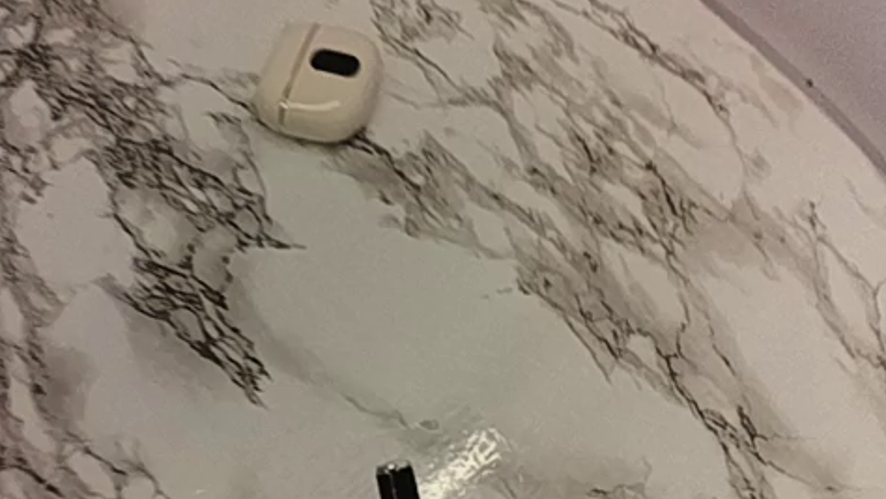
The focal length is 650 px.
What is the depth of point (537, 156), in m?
0.255
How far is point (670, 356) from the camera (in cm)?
22.2
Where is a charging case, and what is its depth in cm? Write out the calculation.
Position in the image: (320, 77)
Edge pixels: (263, 65), (376, 99)
Span in pixels = √((376 - 263)² + (99 - 65)²) = 118 px
Physical span ≈ 4.6 cm
Depth = focal length × physical span / span in pixels = 650 × 4.6 / 118 = 25.3 cm
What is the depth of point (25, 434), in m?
0.190
